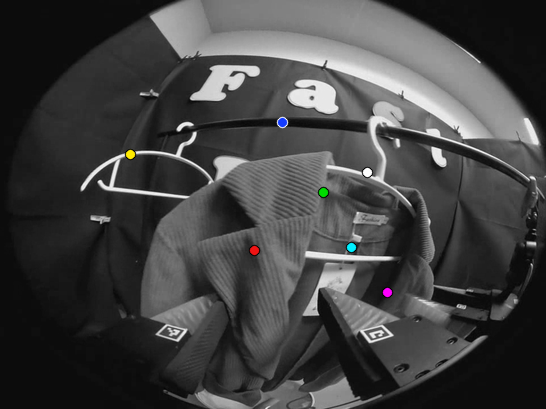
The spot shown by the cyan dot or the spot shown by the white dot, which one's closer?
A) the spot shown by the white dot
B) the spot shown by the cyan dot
B)
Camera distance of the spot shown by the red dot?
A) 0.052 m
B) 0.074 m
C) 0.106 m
C)
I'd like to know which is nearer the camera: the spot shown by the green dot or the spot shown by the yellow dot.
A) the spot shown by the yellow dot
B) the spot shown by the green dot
B)
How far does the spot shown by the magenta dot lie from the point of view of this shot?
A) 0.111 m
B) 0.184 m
B)
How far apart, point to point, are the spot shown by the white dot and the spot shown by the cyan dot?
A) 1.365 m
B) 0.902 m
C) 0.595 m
C)
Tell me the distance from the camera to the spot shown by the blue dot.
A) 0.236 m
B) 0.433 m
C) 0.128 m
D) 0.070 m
A)
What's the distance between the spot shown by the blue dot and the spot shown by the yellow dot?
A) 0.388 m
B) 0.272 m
B)
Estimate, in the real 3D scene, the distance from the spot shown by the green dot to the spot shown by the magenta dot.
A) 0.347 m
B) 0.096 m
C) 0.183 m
C)
